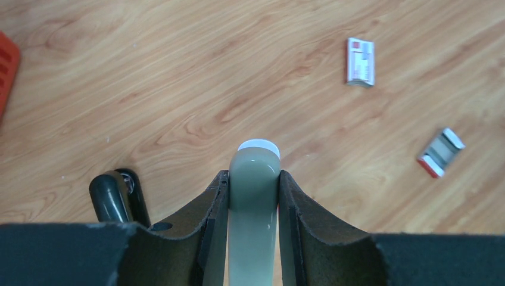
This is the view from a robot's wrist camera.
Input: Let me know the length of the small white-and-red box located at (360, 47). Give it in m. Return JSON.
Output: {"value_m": 0.067}
